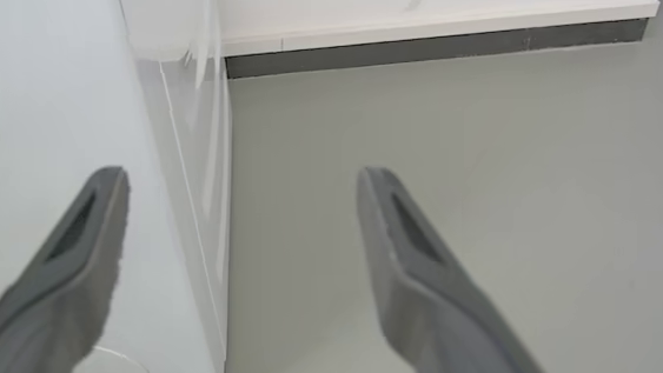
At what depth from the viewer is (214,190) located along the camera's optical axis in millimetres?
602

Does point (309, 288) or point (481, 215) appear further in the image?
point (481, 215)

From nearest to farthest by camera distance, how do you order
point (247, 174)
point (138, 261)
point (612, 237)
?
1. point (138, 261)
2. point (612, 237)
3. point (247, 174)

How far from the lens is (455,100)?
93.3cm

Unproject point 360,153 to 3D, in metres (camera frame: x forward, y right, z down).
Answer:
(0.844, 0.040, -0.048)

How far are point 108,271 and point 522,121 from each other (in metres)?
0.862

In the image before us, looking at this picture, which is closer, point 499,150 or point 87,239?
point 87,239

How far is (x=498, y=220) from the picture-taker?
0.753 m

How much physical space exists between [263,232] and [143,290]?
0.330 meters

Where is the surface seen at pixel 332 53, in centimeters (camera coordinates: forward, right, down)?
(98.8, 0.1, -22.8)

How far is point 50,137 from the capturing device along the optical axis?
12.14 inches

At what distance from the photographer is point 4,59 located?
27.1 centimetres

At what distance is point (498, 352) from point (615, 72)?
100.4 cm

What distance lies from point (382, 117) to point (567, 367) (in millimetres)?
437

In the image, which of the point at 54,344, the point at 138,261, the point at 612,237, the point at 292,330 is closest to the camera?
the point at 54,344

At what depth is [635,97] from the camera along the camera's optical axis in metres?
0.921

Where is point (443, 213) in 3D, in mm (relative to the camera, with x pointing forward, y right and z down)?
(762, 137, 33)

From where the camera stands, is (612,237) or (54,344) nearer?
(54,344)

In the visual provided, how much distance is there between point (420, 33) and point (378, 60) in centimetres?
8.3

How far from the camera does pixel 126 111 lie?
0.304 metres

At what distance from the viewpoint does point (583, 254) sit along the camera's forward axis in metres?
0.712

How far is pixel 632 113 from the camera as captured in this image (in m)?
0.893

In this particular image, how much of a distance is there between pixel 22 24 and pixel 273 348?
17.68 inches
